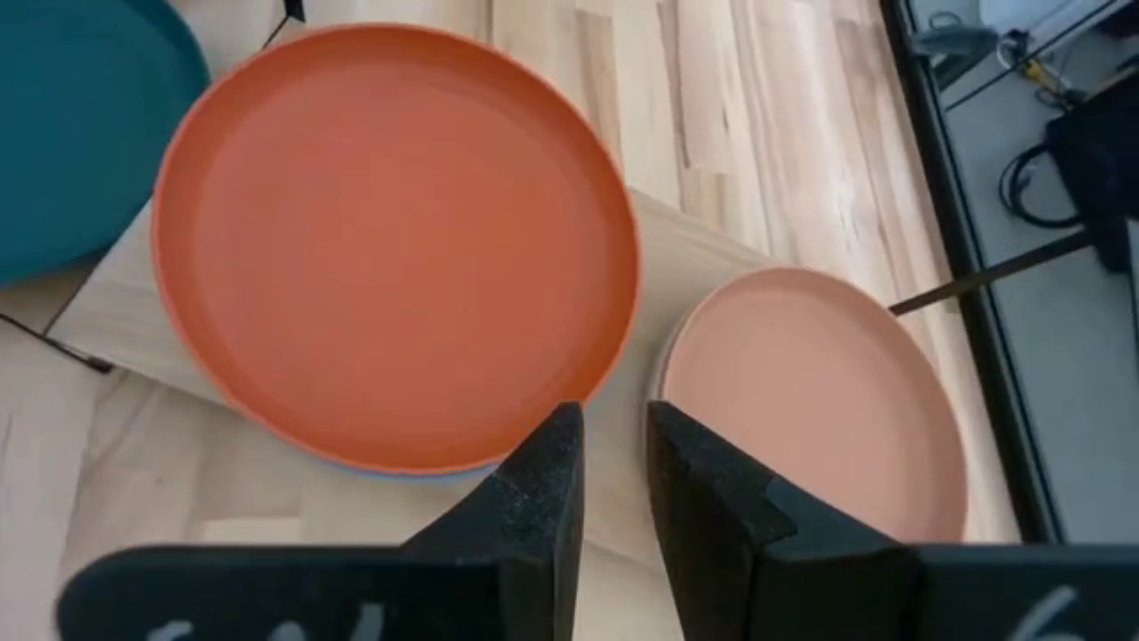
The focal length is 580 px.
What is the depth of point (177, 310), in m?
0.203
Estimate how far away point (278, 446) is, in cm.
28.0
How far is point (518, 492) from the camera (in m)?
0.069
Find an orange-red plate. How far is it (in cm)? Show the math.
Pixel: (394, 232)
Endpoints: (212, 381), (577, 111)
Apparent size = √((577 − 212)² + (381 − 111)²) = 454 px
Physical size ≈ 19.7 cm
Depth = focal length × physical size / apparent size = 580 × 19.7 / 454 = 25.2 cm
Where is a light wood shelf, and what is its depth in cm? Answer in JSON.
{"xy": [123, 305], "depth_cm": 24.1}
